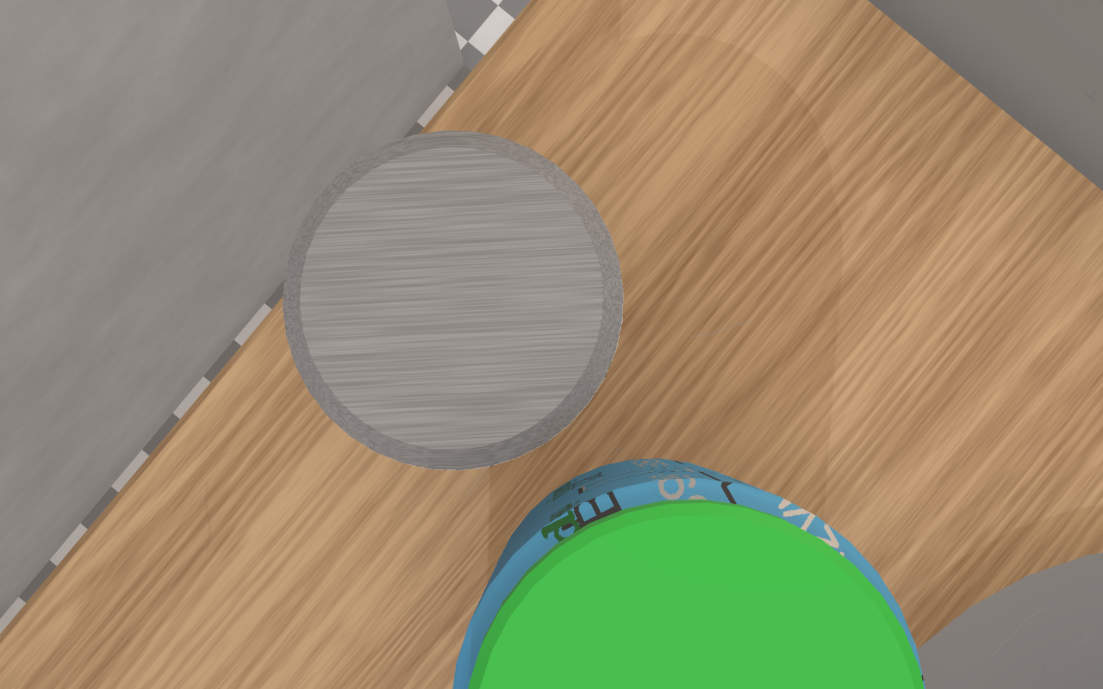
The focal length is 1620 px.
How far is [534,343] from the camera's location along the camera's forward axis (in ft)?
1.011

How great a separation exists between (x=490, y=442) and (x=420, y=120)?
93.2 cm

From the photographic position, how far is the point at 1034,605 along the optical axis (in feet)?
1.353

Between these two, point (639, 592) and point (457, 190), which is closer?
point (639, 592)

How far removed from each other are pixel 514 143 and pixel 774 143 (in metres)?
0.137

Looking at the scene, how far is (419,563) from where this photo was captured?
1.405ft

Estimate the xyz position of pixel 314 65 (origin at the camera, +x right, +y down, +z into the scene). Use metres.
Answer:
(-0.129, -0.152, 0.882)

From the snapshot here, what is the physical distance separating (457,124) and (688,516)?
7.33 inches

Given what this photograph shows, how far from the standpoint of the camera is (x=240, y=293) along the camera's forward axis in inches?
44.09

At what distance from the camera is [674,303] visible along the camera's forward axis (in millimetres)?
430

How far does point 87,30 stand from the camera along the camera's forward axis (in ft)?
1.960

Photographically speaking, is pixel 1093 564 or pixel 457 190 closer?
pixel 457 190

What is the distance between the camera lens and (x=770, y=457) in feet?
1.406

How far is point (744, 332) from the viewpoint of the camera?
0.430m

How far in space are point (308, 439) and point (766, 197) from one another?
5.44 inches

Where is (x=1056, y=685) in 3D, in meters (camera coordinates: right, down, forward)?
(0.130, 0.088, 0.417)

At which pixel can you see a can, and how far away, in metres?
(452, 300), 0.309 metres

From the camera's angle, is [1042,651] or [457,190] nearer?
[457,190]
